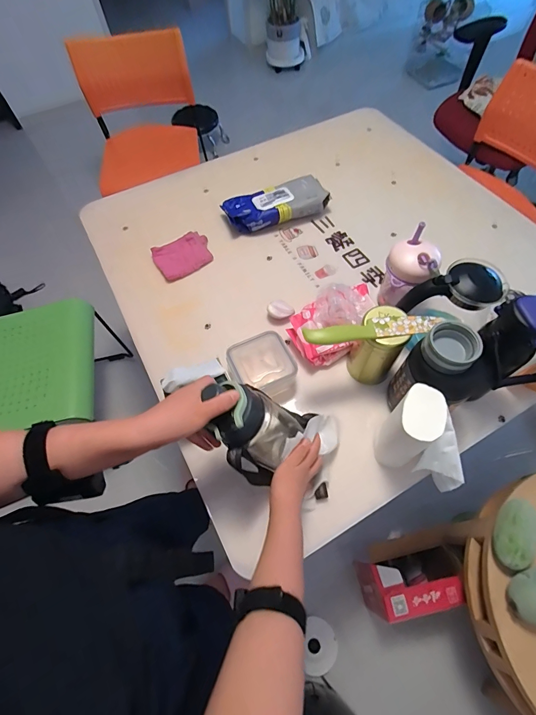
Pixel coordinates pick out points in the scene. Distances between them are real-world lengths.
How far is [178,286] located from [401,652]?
1.297 meters

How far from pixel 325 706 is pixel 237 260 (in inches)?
47.52

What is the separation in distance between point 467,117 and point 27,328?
190.6 centimetres

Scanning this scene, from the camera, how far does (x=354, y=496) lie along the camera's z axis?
23.02 inches

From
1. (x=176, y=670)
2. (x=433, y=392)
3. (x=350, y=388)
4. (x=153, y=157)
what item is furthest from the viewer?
(x=153, y=157)

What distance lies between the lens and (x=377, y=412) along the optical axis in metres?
0.654

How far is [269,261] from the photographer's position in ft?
2.806

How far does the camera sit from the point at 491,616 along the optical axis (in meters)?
0.739

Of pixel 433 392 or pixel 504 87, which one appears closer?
pixel 433 392

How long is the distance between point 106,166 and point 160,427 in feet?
5.573

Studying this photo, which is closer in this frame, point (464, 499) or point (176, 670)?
point (176, 670)

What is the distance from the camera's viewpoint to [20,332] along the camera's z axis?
1136mm

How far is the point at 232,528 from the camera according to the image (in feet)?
1.906

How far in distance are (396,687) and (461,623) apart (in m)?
0.293

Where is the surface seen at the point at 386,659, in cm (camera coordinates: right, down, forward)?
(37.6, 96.1, 111.7)

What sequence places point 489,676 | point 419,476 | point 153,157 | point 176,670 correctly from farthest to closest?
point 153,157
point 489,676
point 419,476
point 176,670

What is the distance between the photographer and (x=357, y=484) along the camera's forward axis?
23.40 inches

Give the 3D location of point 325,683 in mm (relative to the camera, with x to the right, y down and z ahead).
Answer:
(168, 953, 1023)

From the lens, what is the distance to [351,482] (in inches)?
23.46

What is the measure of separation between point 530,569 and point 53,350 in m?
1.410

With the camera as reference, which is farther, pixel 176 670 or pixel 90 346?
pixel 90 346

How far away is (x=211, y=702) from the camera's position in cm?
30.1

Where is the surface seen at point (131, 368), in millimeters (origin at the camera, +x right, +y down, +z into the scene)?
(-591, 47, 1520)
